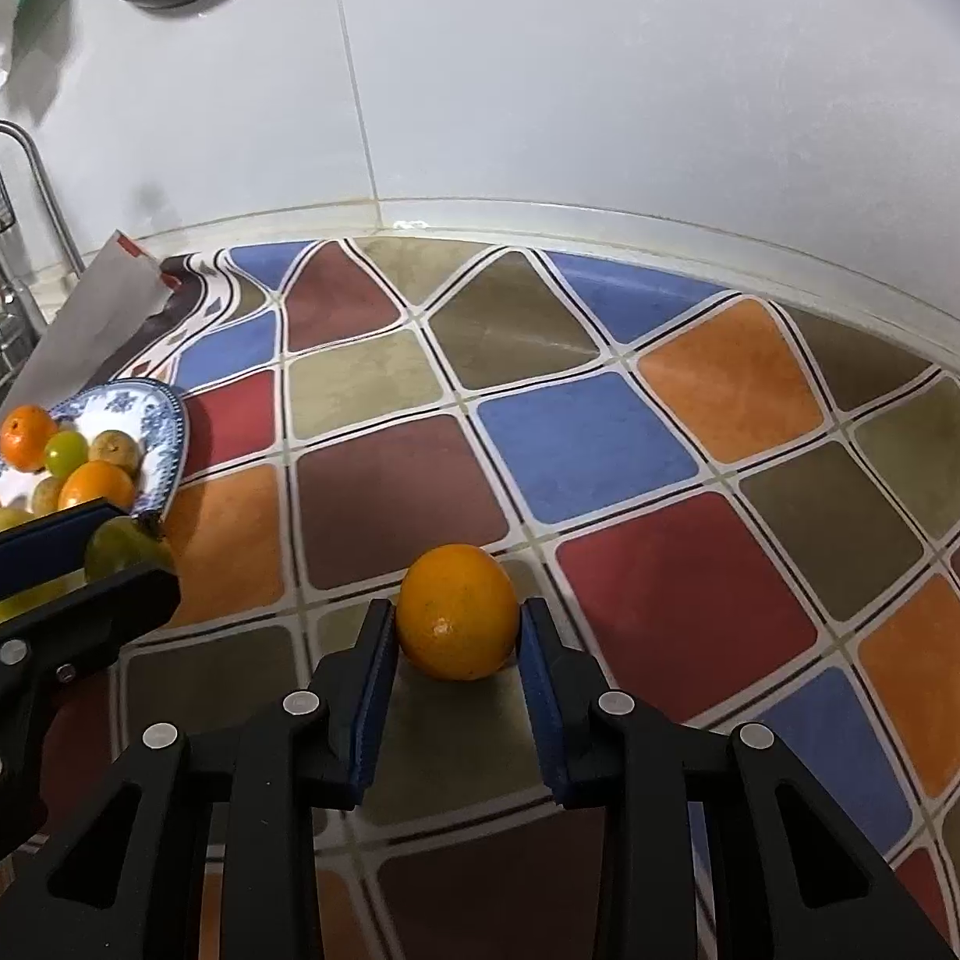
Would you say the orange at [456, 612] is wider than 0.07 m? no
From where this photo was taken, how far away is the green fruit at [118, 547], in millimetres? Approximately 100 mm.
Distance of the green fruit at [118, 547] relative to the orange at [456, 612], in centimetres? Close to 8.8 cm.
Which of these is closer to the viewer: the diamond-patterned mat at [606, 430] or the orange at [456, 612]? That would be the orange.
